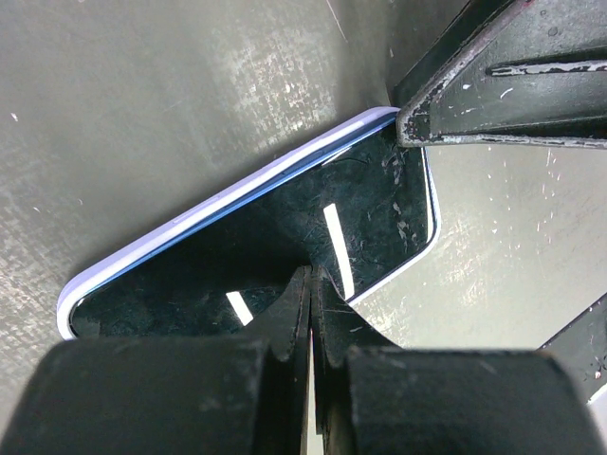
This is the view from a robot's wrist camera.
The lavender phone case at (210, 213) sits 12.8 cm from the camera.
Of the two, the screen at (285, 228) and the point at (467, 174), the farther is the point at (467, 174).
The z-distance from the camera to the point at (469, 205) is 19.9 cm.
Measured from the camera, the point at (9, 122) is 10.5 cm away.
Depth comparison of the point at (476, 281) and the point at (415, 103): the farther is the point at (476, 281).
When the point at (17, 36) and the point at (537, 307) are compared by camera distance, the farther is the point at (537, 307).
